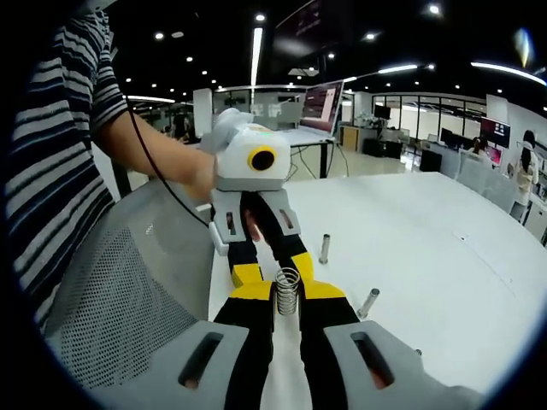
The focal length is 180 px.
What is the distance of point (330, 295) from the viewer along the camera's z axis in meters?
0.082

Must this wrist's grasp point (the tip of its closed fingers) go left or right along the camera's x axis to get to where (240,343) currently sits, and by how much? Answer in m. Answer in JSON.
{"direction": "left", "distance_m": 0.018}

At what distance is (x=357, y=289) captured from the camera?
0.787ft

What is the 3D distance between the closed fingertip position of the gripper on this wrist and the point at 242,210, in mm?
90

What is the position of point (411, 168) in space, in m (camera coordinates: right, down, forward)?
(3.201, -0.823, 3.526)

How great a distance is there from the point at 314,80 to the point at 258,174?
239.56 inches

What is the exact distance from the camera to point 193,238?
0.315 m

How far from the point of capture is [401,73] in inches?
133.18

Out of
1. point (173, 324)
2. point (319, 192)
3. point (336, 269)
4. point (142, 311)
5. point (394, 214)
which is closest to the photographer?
point (142, 311)

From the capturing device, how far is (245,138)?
149 mm

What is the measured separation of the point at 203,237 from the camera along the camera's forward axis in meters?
0.342

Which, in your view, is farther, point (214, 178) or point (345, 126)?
point (345, 126)

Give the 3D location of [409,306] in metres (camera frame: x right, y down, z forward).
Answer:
(0.196, 0.157, 0.187)

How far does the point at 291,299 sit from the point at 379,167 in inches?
159.95

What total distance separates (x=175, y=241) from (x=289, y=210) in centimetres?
21.5

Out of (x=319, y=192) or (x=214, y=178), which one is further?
(x=319, y=192)

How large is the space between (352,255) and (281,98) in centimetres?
573.6

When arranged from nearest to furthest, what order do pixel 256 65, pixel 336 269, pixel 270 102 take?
pixel 336 269 < pixel 256 65 < pixel 270 102

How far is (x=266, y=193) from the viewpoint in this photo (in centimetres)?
19.5

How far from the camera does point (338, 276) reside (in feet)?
0.882

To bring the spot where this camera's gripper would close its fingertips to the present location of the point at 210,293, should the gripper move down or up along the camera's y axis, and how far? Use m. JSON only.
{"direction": "down", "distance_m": 0.080}

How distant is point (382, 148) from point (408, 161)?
2.826 feet

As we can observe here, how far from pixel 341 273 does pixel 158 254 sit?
0.971 ft

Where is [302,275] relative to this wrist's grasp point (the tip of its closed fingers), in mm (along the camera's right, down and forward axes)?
(16, 2, 23)

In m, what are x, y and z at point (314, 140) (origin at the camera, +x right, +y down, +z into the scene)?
(0.127, -0.232, 0.643)

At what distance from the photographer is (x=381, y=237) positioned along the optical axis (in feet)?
1.144

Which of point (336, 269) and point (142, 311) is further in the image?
point (336, 269)
